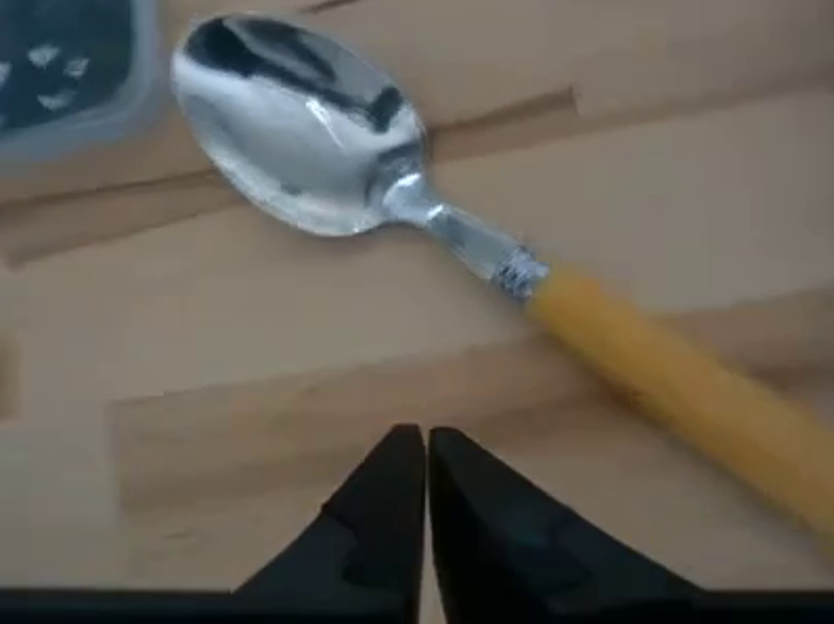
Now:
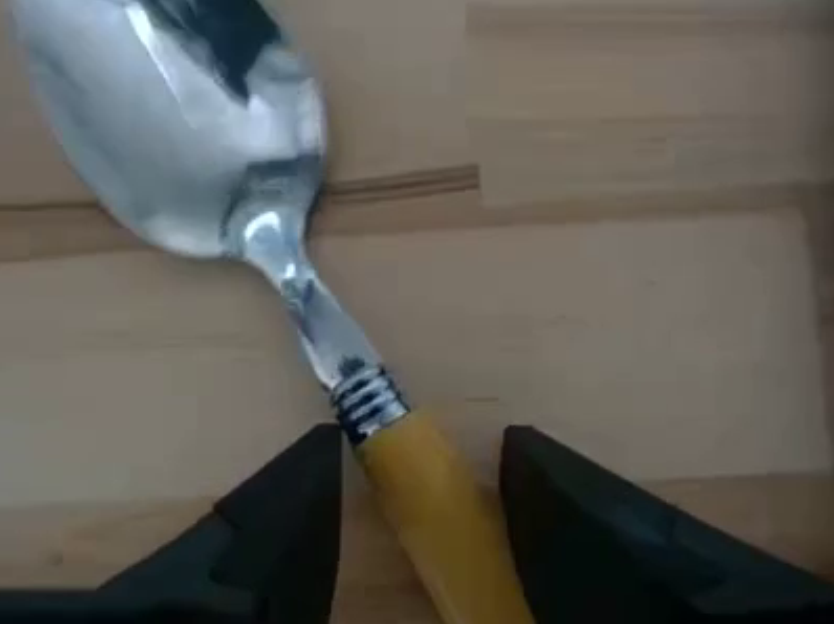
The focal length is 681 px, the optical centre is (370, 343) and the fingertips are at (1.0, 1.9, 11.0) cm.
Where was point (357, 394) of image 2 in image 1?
[508, 273]
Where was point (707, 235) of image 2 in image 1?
[765, 114]
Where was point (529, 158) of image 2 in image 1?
[613, 75]
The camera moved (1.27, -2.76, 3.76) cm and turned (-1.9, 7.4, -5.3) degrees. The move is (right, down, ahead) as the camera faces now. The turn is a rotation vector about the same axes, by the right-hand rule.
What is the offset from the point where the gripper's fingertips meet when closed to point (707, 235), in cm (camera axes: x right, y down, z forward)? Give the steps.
Match in image 1: (765, 114)
Lens distortion: small
Without the rotation = (765, 114) rotated by (1.9, -7.4, 5.3) degrees = (677, 136)
Shift in y = 136 - 235 = -99 px
Pixels from centre = 136 - 343 = -207 px
Depth = (focal length × move down - pixels from centre × move ahead) / shift = (681 × (-2.76) - (-207) × 3.76) / (-99) = (-1879.56 - (-778.32)) / (-99) = -1101.24 / (-99) = 11.1 cm
Right of the camera = (x - centre x) × depth / focal length = (707 - 370) × 11.1 / 681 = 5.5 cm
Down from the camera = (y - centre y) × depth / focal length = (235 - 343) × 11.1 / 681 = -1.8 cm
From the fingertips = (right, down, depth) - fingertips = (5.5, -1.8, 11.1) - (1.0, 1.9, 11.0) = (4.5, -3.7, 0.1) cm
Between the fingers? no
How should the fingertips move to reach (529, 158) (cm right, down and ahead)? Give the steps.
Match in image 1: (613, 75)
Lens distortion: small
Without the rotation = (613, 75) rotated by (1.9, -7.4, 5.3) degrees = (544, 79)
Shift in y = 79 - 158 = -79 px
Pixels from centre = 79 - 343 = -264 px
Depth = (focal length × move down - pixels from centre × move ahead) / shift = (681 × (-2.76) - (-264) × 3.76) / (-79) = (-1879.56 - (-992.64)) / (-79) = -886.92 / (-79) = 11.2 cm
Right of the camera = (x - centre x) × depth / focal length = (529 - 370) × 11.2 / 681 = 2.6 cm
Down from the camera = (y - centre y) × depth / focal length = (158 - 343) × 11.2 / 681 = -3.0 cm
From the fingertips = (right, down, depth) - fingertips = (2.6, -3.0, 11.2) - (1.0, 1.9, 11.0) = (1.6, -4.9, 0.2) cm
Between the fingers? no
